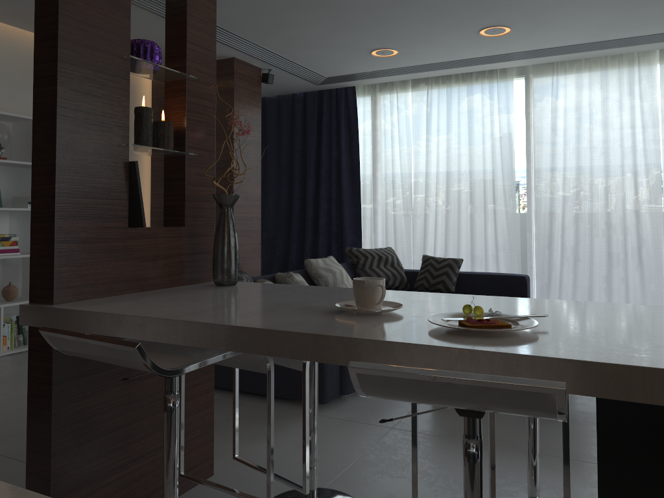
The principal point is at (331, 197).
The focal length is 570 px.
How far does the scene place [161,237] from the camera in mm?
2029

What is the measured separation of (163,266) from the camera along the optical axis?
2.04 meters

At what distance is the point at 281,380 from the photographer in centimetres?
314

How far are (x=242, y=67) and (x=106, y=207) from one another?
155 inches

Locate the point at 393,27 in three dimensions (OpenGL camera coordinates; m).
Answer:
(0.49, 1.37, -4.60)

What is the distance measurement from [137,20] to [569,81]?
4.03 meters

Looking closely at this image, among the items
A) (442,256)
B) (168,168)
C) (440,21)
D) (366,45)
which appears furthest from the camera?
(442,256)

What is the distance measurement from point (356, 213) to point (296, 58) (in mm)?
1973

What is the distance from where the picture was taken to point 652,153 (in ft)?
17.3

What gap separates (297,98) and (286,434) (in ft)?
16.0

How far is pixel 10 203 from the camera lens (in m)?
4.64

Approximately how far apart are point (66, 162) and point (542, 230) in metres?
4.95

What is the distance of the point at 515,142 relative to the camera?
19.6ft

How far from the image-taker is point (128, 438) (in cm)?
188

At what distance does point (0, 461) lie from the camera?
2390mm

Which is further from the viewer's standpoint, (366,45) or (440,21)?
(366,45)

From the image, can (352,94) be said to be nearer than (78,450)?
No

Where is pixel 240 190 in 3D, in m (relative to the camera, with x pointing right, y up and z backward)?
(-0.87, 0.07, -5.46)

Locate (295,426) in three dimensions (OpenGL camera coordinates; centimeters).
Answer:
(-18, -111, -278)

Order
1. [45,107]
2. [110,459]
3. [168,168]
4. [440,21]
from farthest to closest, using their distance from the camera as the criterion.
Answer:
[440,21]
[168,168]
[110,459]
[45,107]

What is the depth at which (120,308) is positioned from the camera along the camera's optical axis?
158cm

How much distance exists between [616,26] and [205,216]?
3914mm

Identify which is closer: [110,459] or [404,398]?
[404,398]
